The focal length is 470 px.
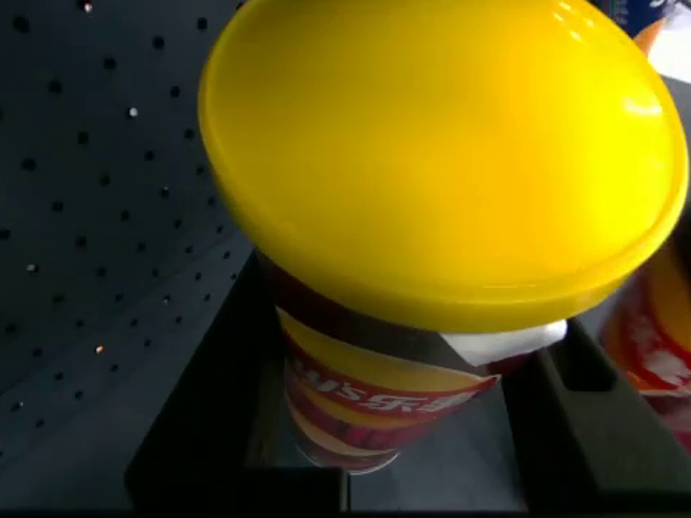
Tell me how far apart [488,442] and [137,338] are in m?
0.235

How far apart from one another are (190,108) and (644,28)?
0.383 metres

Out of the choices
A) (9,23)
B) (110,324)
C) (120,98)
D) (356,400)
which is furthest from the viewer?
(110,324)

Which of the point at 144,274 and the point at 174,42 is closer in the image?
the point at 174,42

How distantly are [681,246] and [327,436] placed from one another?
4.28 inches

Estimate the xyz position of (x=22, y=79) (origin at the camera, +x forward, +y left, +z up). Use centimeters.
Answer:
(19.9, 13.6, 7.6)

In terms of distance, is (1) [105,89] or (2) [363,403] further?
(1) [105,89]

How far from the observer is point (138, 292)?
0.300 m

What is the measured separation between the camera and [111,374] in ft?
1.019

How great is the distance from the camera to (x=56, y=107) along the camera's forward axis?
0.213 m

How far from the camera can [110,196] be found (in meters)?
0.254

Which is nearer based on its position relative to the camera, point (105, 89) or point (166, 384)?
point (105, 89)

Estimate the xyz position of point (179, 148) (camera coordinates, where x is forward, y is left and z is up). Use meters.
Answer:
(0.271, 0.095, 0.063)

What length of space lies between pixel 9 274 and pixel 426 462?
0.243 meters

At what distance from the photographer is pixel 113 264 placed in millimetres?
276

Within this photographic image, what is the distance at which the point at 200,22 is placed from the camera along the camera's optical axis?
0.791 feet

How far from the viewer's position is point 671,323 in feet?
0.415

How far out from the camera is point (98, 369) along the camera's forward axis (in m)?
0.301

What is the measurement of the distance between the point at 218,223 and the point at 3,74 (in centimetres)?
14.7

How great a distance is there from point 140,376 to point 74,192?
13.8 centimetres

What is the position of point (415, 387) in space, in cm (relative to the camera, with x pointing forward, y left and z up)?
(9.0, -1.4, -2.6)

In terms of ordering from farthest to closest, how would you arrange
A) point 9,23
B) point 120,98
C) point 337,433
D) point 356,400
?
point 120,98
point 9,23
point 337,433
point 356,400

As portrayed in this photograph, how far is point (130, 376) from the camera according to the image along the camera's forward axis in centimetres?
31.7
